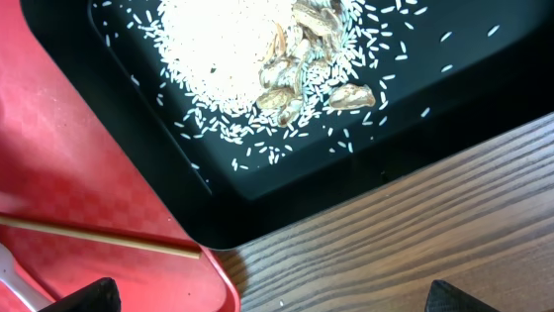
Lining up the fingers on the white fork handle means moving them 0.238 m left and 0.172 m down.
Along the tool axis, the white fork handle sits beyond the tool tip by 0.163 m.
